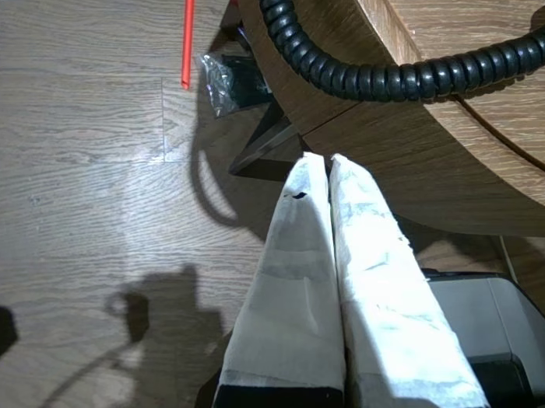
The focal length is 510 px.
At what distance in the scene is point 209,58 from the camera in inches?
31.56

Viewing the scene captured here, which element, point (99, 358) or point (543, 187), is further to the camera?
point (99, 358)

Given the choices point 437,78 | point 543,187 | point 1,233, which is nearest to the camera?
point 437,78

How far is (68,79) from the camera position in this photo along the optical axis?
2.486 feet

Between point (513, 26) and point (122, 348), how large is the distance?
2.242ft

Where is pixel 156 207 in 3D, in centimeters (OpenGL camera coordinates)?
(-17.8, -0.5, -77.4)

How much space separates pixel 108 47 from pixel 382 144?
634 millimetres

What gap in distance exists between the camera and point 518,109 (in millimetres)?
234

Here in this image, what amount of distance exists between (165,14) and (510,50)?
70.6 cm

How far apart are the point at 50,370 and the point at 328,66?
0.689 metres

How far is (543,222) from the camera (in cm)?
24.8

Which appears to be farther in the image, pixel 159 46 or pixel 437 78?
pixel 159 46

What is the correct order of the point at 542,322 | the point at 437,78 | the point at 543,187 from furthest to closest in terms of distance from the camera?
the point at 542,322, the point at 543,187, the point at 437,78

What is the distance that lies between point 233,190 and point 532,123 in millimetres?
599

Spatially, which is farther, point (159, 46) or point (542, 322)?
point (159, 46)

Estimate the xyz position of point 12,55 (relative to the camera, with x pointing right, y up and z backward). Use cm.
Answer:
(-38.5, 22.0, -74.4)

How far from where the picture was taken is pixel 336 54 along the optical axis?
0.235 metres

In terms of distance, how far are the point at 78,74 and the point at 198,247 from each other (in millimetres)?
319

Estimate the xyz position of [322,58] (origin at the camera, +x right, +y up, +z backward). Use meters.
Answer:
(0.021, 0.061, -0.210)

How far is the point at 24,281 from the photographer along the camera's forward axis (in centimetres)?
72.7

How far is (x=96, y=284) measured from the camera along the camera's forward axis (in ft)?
2.457

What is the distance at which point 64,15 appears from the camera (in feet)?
2.509

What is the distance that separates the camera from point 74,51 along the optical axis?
0.763 meters
